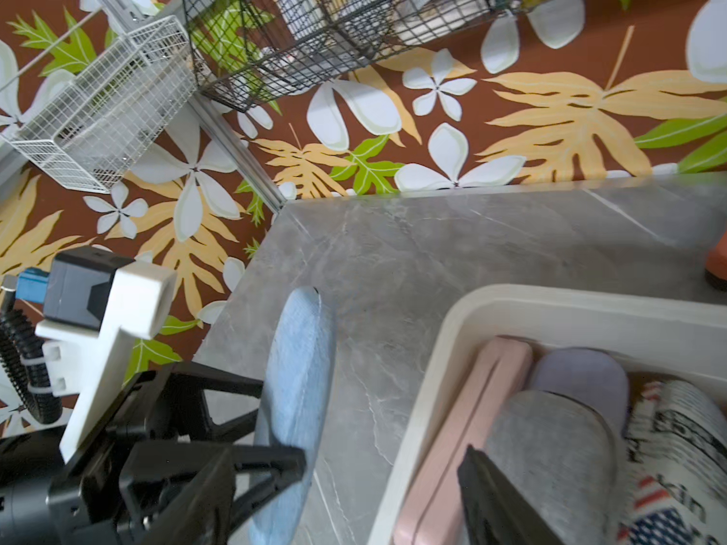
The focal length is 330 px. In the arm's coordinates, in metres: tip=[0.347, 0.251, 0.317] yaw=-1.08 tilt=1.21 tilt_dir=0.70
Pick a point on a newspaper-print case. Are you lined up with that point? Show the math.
Newspaper-print case: at (683, 476)
Where the gripper would land, going straight down: (449, 524)
Offset right in the image ≈ 0.117 m
Offset up in the image ≈ 0.018 m
Image right, in the arm's axes = (cos(yaw), sin(yaw)) = (cos(-1.08), sin(-1.08)) = (0.471, -0.882)
Image up, in the arm's axes = (-sin(yaw), cos(yaw)) = (0.882, 0.471)
Move = offset right · image right + offset up · image up = 0.117 · (0.471, -0.882) + 0.018 · (0.882, 0.471) = (0.071, -0.095) m
Goal = tip + move = (0.347, 0.251) + (0.071, -0.095) = (0.418, 0.156) m
Length of the move = √(0.071² + (-0.095)²) = 0.119 m
Lined up (within 0.02 m)? 0.119 ≥ 0.02, so no
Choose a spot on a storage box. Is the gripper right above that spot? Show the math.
Storage box: at (579, 305)
Where the gripper would land, going straight down: (449, 524)
Offset right in the image ≈ 0.105 m
Offset up in the image ≈ 0.107 m
Image right, in the arm's axes = (cos(yaw), sin(yaw)) = (cos(-1.08), sin(-1.08)) = (0.471, -0.882)
Image up, in the arm's axes = (-sin(yaw), cos(yaw)) = (0.882, 0.471)
Move = offset right · image right + offset up · image up = 0.105 · (0.471, -0.882) + 0.107 · (0.882, 0.471) = (0.144, -0.042) m
Goal = tip + move = (0.347, 0.251) + (0.144, -0.042) = (0.491, 0.209) m
Length of the move = √(0.144² + (-0.042)²) = 0.150 m
Lined up (within 0.02 m)? 0.150 ≥ 0.02, so no
